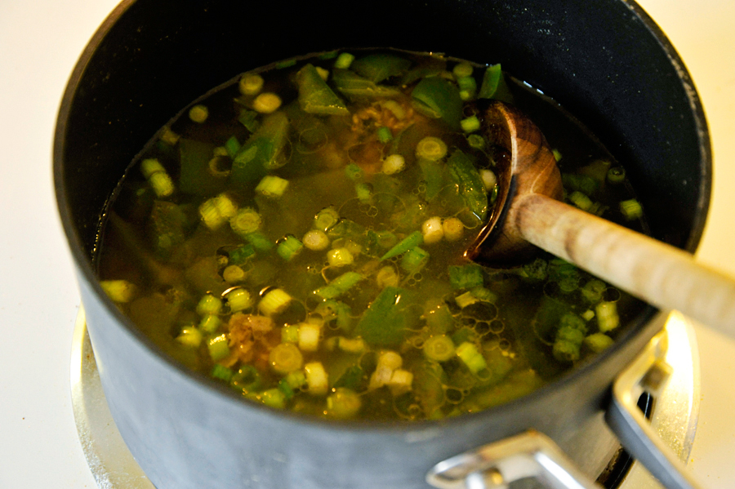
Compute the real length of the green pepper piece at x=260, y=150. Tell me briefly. Measured end to end, the green pepper piece at x=260, y=150 is approximately 3.0 centimeters.
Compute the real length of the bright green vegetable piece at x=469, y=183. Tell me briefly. Measured end to end, the bright green vegetable piece at x=469, y=183 is approximately 2.5 centimeters.
